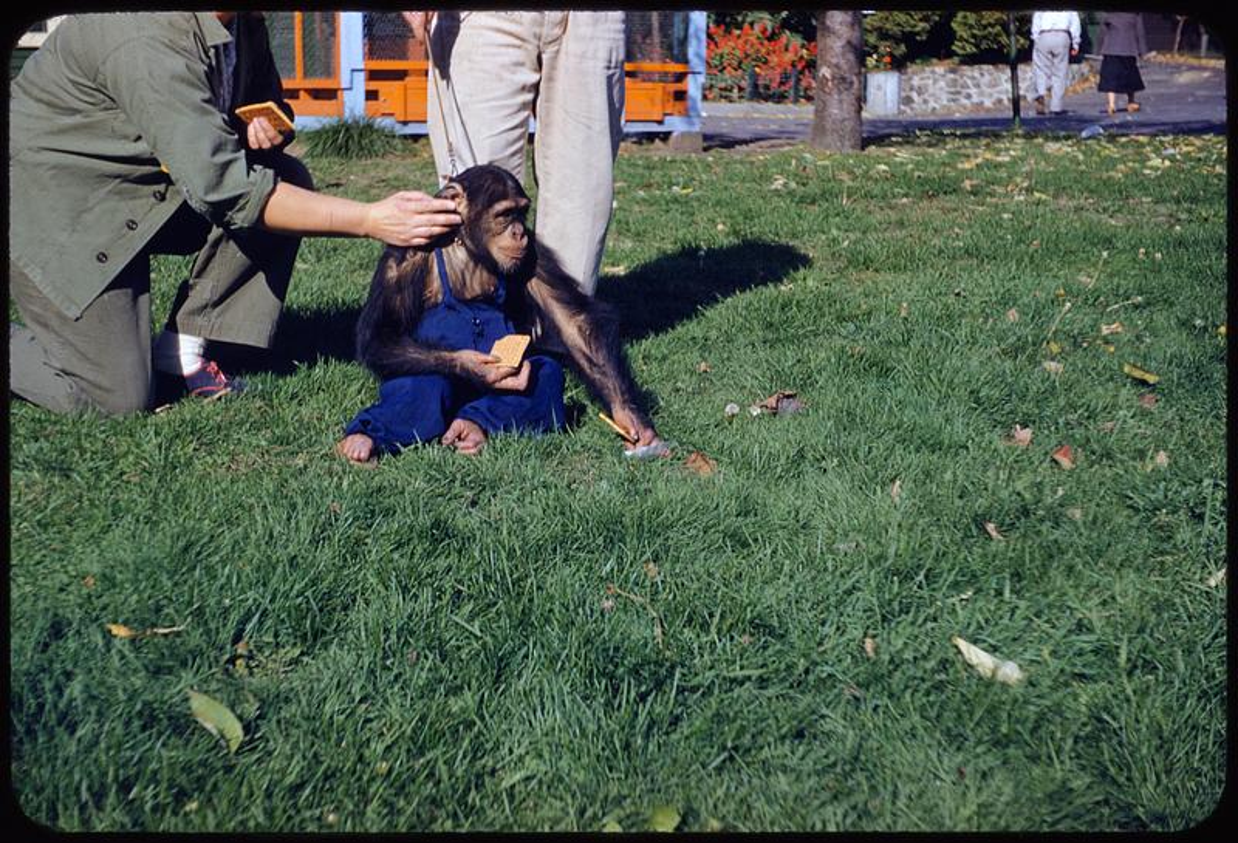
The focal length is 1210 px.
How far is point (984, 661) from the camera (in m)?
2.72
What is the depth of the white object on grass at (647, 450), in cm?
401.4
